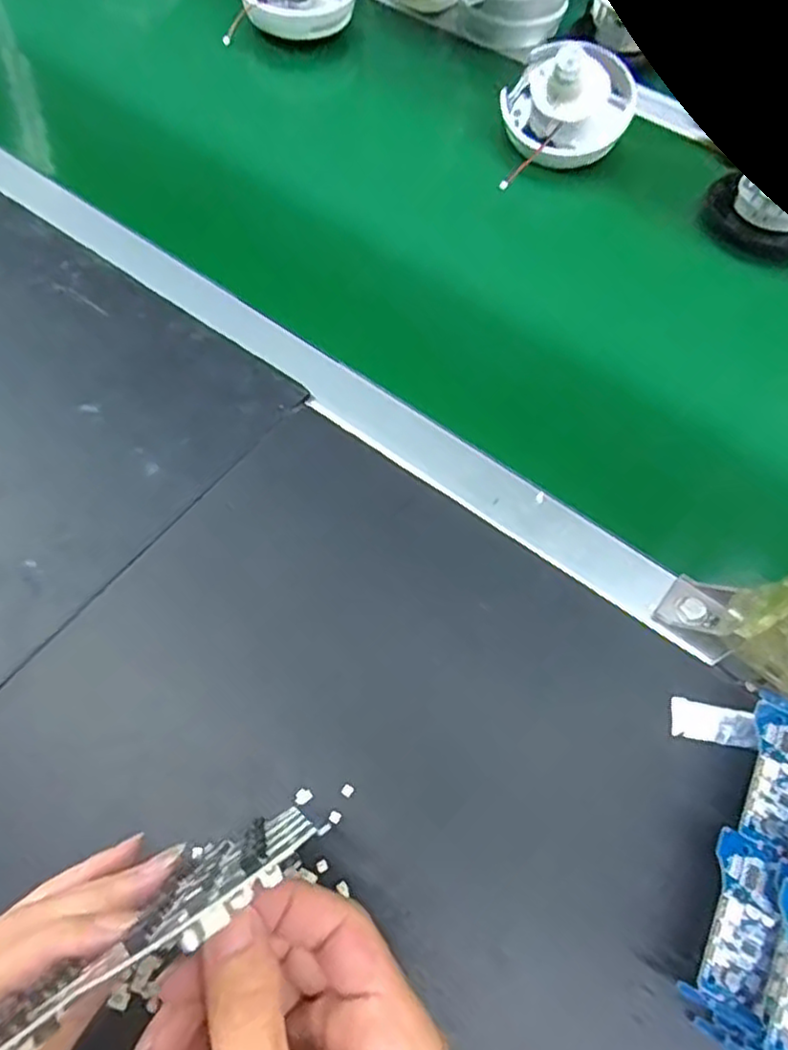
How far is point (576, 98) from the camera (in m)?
0.53
